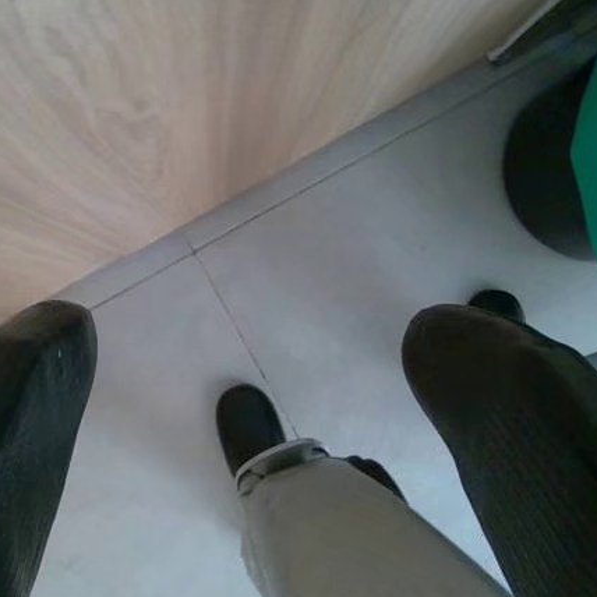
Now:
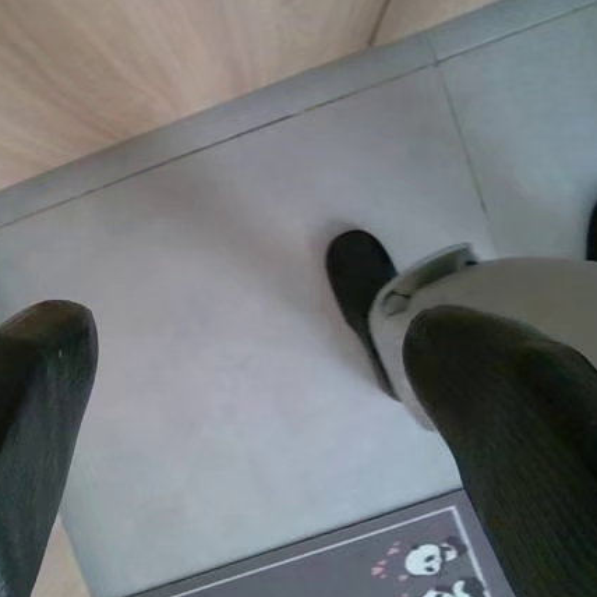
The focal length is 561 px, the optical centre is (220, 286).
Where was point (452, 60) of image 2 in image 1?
[206, 250]
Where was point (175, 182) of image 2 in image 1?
out of view
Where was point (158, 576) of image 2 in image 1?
out of view
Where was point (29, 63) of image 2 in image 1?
out of view
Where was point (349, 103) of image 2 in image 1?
[122, 301]
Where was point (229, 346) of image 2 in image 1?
hidden
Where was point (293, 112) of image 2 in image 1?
hidden
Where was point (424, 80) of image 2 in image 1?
[185, 270]
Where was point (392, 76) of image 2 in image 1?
[155, 272]
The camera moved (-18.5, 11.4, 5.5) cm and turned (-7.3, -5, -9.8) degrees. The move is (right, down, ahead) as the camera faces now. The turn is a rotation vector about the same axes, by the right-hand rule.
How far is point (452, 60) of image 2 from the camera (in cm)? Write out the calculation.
Same point in image 1: (206, 250)
Lens distortion: small
With the camera's turn undone = (206, 250) rotated by (7.3, 5, 9.8) degrees = (268, 180)
Disparity in x = 268 − 452 = -184 px
Pixels from centre = 268 − 220 = 48 px
Depth = (focal length × move right − pixels from centre × move ahead) ÷ disparity = (561 × (-18.5) − 48 × 5.5) ÷ (-184) = (-10378.5 − 264) ÷ (-184) = -10642.5 ÷ (-184) = 57.8 cm
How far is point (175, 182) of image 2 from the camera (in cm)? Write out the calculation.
Same point in image 1: out of view, so can't triangulate
Depth ≈ 61.0 cm
